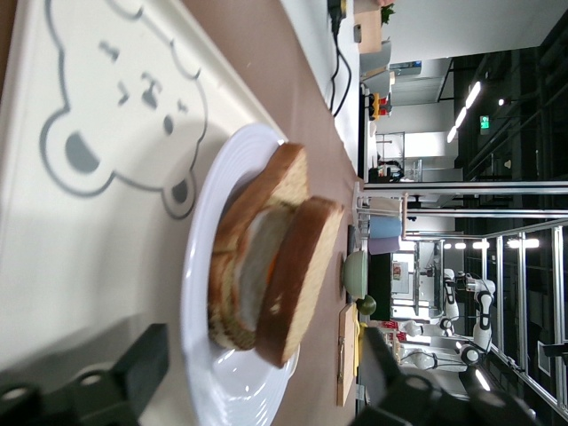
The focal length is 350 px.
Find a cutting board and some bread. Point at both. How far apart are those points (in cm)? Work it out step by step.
Cutting board: at (346, 370), depth: about 94.2 cm
Bread: at (306, 248), depth: about 18.5 cm
Gap in the image plane: about 43.4 cm
Depth gap = 94.2 - 18.5 = 75.7 cm
Straight-line distance = sqrt(gap in the image plane^2 + depth gap^2) = sqrt(43.4^2 + 75.7^2) = 87.3 cm
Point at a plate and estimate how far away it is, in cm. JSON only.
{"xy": [235, 388], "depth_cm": 24.9}
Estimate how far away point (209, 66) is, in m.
0.235
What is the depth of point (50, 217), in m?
0.126
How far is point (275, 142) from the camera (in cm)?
26.7
